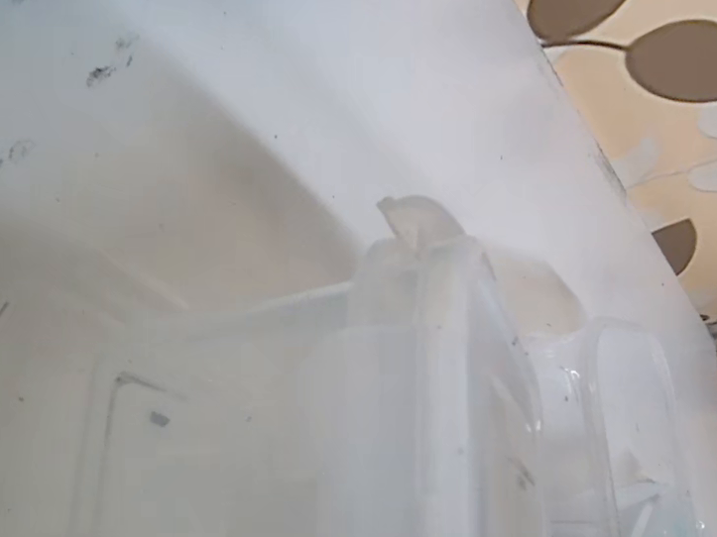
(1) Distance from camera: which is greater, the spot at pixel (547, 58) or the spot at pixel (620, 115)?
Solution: The spot at pixel (620, 115).
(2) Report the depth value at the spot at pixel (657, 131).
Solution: 23.9 in.
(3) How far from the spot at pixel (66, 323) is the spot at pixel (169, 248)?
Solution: 1.5 in.
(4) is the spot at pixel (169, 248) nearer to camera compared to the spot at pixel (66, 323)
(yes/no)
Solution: No.
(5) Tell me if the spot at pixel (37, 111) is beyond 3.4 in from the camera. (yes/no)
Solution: Yes.
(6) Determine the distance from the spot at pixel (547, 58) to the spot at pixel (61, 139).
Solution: 16.3 in.
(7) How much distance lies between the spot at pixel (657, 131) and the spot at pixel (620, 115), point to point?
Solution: 1.5 in.
